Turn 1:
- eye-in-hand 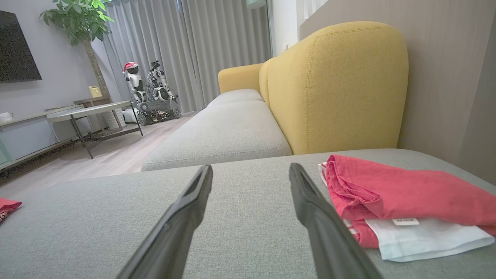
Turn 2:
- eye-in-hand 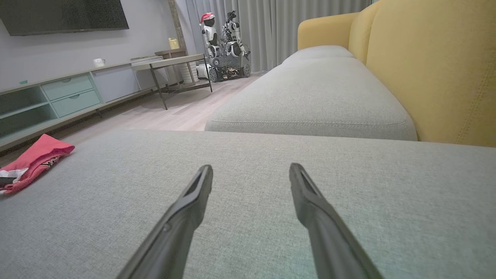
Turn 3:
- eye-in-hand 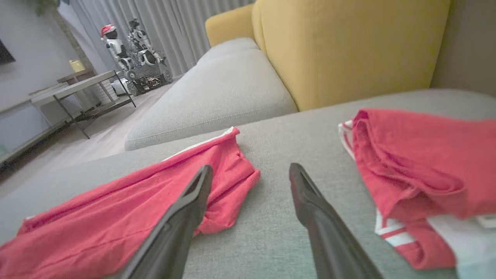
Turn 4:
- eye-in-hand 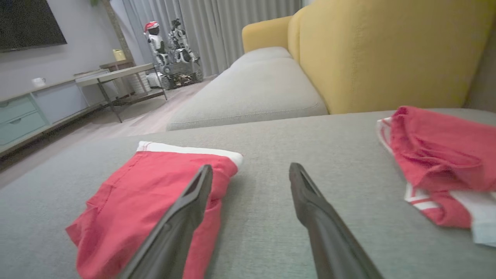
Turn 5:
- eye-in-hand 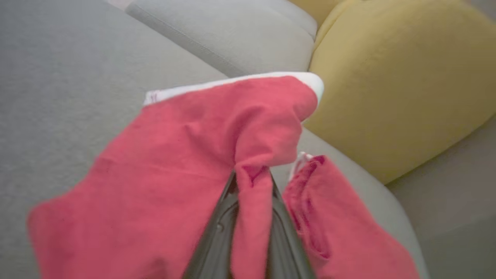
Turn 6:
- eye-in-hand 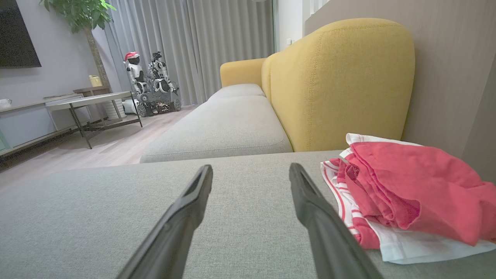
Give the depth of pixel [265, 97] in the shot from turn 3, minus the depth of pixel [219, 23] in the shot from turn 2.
-281.2 cm
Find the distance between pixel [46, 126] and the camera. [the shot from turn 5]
15.3 cm
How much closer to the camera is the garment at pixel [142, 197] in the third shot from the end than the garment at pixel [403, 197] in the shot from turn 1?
4.4 cm
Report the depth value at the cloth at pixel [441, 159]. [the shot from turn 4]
17.3 cm
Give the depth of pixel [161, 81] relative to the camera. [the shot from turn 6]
319.6 cm
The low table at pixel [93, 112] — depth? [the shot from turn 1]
185.6 cm
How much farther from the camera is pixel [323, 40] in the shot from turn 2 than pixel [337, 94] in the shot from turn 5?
187.7 cm
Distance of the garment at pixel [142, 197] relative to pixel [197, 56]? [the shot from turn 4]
357.5 cm
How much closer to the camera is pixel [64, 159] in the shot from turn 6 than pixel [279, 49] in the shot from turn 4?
40.9 cm
